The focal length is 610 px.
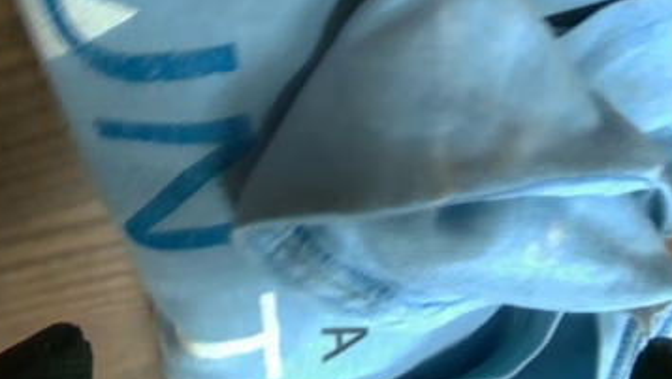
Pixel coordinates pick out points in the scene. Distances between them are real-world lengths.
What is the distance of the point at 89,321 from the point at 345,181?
12.7 centimetres

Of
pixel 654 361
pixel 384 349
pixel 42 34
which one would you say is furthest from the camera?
pixel 384 349

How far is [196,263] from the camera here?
14.0 cm

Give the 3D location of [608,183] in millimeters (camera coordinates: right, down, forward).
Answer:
(61, -1, 133)

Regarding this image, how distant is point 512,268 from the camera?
0.445 feet

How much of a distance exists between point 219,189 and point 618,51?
10.5 cm

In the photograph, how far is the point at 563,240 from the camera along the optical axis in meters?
0.14

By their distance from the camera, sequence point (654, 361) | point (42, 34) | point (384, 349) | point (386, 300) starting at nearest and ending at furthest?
point (654, 361), point (42, 34), point (386, 300), point (384, 349)

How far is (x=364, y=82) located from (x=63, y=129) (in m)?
0.09

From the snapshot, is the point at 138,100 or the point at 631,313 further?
the point at 631,313

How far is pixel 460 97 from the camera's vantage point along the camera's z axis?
0.403ft

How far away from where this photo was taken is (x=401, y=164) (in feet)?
0.39

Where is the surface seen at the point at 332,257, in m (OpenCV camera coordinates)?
(-0.001, 0.015, 0.136)

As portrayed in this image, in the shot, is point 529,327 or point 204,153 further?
point 529,327

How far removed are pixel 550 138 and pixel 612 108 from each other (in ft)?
0.08

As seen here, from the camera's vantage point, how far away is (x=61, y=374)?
0.297 ft

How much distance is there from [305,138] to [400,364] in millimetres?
85

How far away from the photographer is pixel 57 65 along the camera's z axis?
0.11 metres

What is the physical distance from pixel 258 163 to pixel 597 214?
0.262ft

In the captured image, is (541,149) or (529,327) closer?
(541,149)

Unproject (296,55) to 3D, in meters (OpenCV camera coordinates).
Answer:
(-0.008, -0.027, 0.123)

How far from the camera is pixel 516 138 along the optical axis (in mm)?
126

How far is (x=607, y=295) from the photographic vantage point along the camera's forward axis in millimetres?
146
